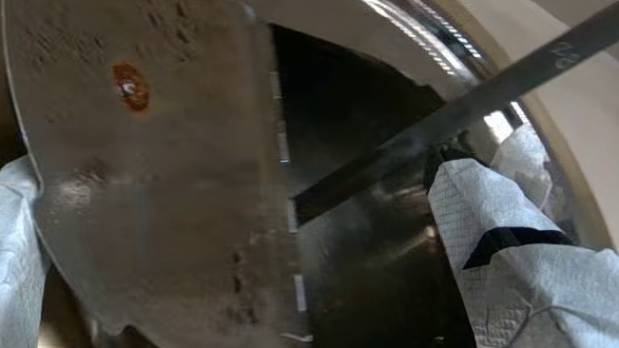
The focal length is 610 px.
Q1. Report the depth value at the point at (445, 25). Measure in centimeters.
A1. 29.9cm

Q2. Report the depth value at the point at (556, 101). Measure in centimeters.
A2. 37.8cm

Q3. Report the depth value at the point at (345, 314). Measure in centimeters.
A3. 21.4cm

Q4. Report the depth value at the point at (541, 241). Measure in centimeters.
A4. 9.8cm

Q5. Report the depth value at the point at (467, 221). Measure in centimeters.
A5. 10.8cm

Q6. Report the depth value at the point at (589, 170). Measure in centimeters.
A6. 37.1cm

